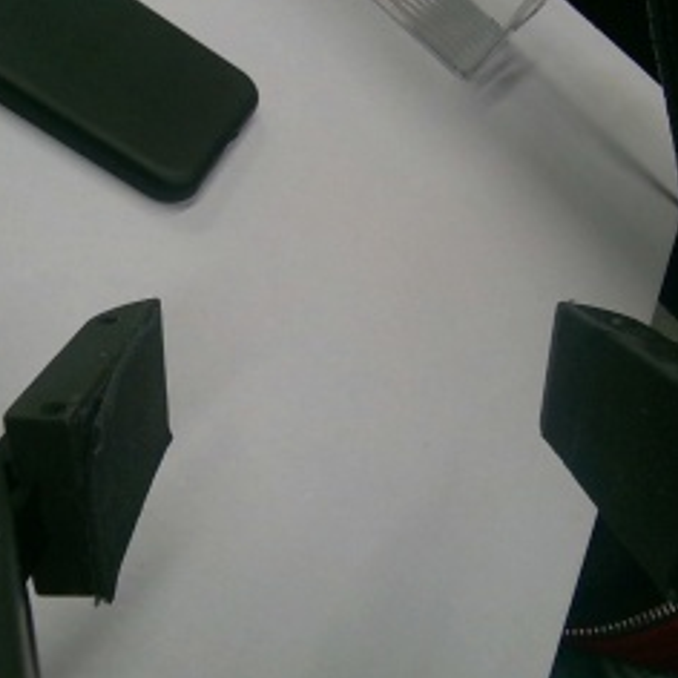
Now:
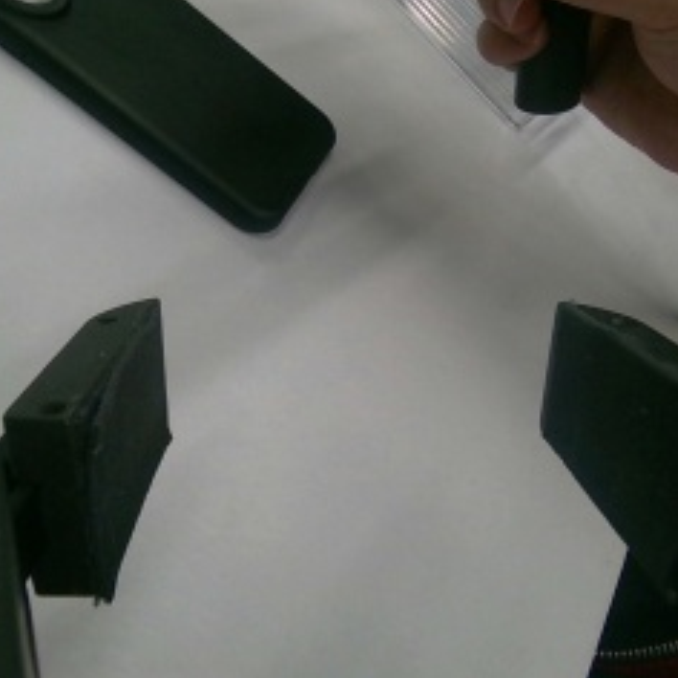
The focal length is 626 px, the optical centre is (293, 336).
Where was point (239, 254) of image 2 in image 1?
[153, 226]
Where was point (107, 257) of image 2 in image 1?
out of view
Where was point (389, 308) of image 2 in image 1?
[327, 272]
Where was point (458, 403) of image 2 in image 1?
[409, 366]
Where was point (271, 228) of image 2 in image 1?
[188, 196]
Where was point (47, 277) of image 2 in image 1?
out of view
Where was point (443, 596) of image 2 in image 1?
[401, 574]
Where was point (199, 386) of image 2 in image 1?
hidden
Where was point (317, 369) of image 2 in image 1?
[247, 342]
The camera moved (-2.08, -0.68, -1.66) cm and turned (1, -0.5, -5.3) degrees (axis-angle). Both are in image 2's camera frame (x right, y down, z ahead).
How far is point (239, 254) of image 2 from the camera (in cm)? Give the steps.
Same point in image 1: (153, 226)
Lens distortion: small
With the camera's turn undone = (153, 226) rotated by (-1, 0.5, 5.3) degrees = (169, 225)
Parallax in x = 169 - 239 = -70 px
Pixels from centre = 169 - 293 = -124 px
Depth = (focal length * move right - pixels from centre * move ahead) / parallax = (626 * (-2.08) - (-124) * (-1.66)) / (-70) = (-1302.08 - 205.84) / (-70) = -1507.92 / (-70) = 21.5 cm
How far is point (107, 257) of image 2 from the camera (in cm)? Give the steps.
Same point in image 1: out of view, so can't triangulate
Estimated depth: about 18.8 cm
